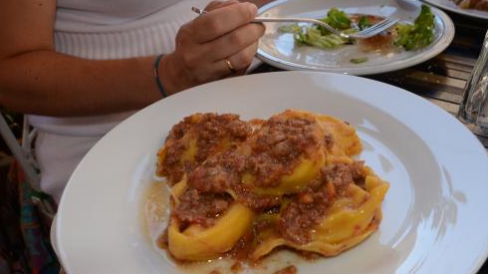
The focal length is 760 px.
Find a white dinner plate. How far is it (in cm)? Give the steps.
Location: (343, 55)
Opposite edges: (265, 33), (452, 31)
Apparent size = √((452 - 265)² + (33 - 31)²) = 187 px
Actual size ≈ 19.8 cm
Depth = focal length × actual size / apparent size = 760 × 19.8 / 187 = 80.5 cm
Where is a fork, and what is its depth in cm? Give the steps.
Location: (324, 25)
Opposite edges: (192, 9), (395, 23)
Apparent size = √((395 - 192)² + (23 - 9)²) = 203 px
Actual size ≈ 21.5 cm
Depth = focal length × actual size / apparent size = 760 × 21.5 / 203 = 80.5 cm
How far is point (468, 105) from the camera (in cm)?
66.3
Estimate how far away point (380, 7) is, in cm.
87.1
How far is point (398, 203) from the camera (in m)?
0.59
